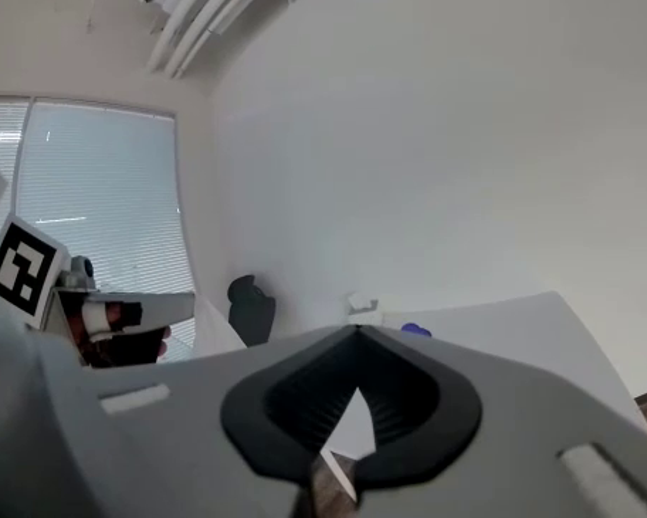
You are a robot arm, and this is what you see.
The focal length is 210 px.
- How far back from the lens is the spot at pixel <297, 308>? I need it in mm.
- 1214 millimetres
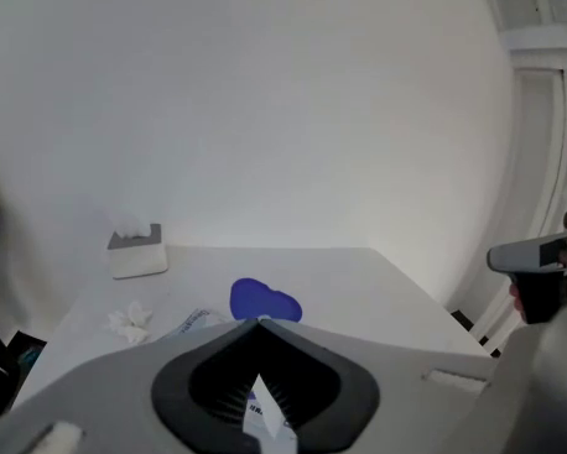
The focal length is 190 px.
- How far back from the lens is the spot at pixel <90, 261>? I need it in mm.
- 305 millimetres
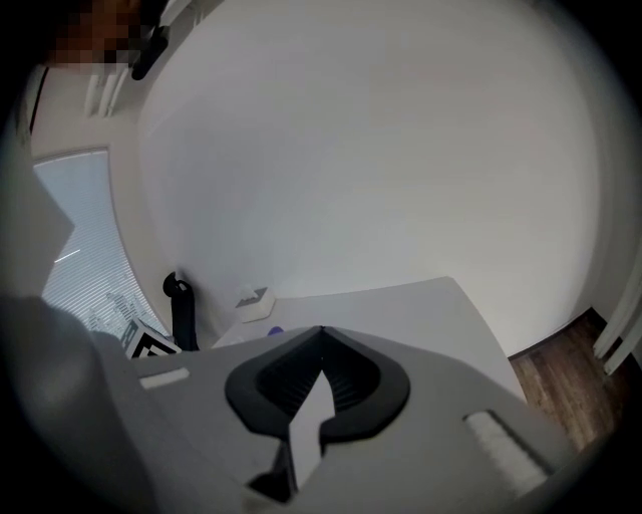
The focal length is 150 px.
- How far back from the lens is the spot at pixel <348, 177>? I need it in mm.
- 378 millimetres
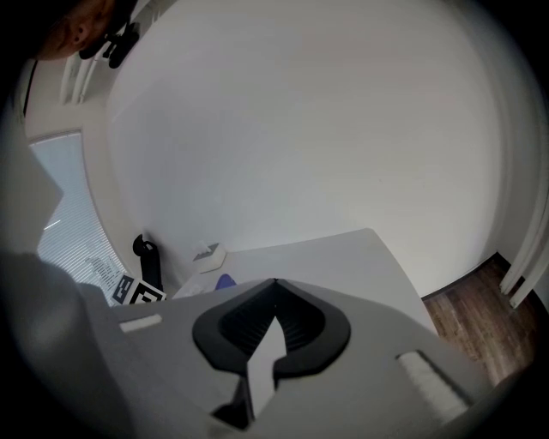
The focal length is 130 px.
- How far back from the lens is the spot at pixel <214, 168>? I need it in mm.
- 463 millimetres
